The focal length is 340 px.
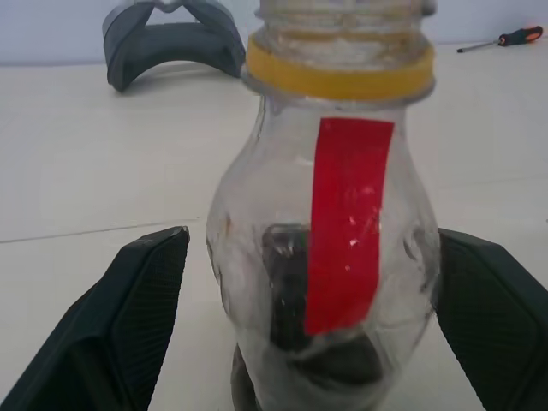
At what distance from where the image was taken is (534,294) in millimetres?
62

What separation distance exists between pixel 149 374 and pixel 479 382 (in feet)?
0.228

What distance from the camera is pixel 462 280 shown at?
0.250 feet

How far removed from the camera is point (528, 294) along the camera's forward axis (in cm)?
6.2

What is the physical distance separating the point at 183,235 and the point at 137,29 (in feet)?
1.229

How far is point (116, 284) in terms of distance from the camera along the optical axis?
0.065m

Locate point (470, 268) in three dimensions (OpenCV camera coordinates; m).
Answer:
(0.044, 0.013, 0.074)

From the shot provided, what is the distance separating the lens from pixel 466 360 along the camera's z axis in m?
0.074

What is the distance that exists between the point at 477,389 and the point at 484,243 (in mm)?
31

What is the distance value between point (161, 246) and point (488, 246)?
2.94 inches

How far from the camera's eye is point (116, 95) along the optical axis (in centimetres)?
41.7

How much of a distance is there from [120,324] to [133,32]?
40.5 centimetres

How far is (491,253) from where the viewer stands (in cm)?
7.3

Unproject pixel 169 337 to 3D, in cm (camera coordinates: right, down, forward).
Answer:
(-2.5, 3.1, 8.0)

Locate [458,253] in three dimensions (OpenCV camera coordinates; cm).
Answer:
(4.3, 1.1, 7.8)

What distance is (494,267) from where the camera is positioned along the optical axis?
69mm

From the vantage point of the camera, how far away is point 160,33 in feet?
1.346
